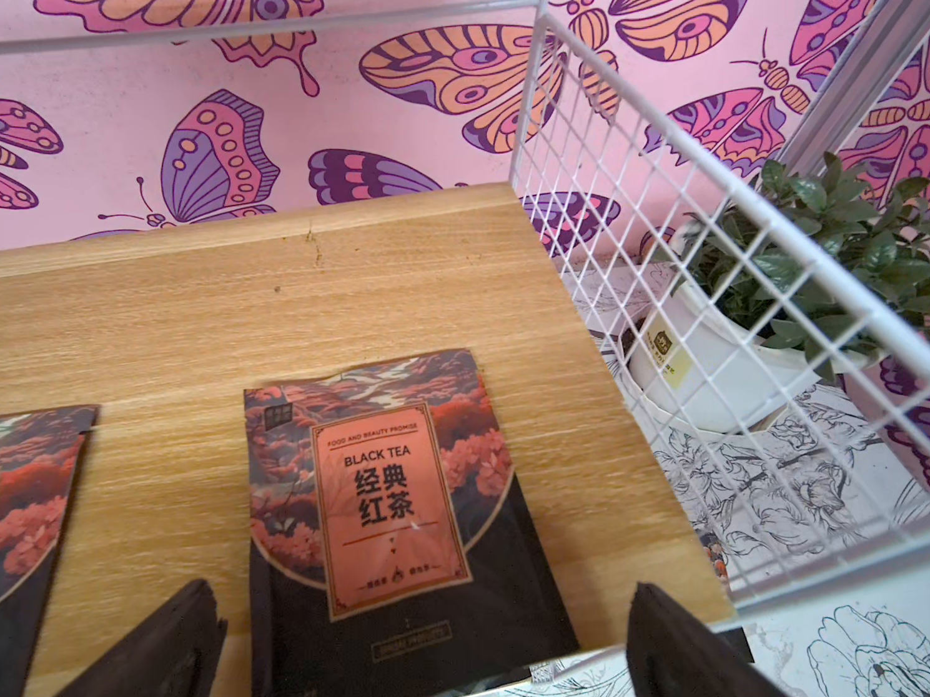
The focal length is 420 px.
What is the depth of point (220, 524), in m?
0.119
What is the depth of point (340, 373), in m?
0.146
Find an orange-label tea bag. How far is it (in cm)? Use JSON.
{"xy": [391, 534], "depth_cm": 11.3}
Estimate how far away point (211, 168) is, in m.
0.422
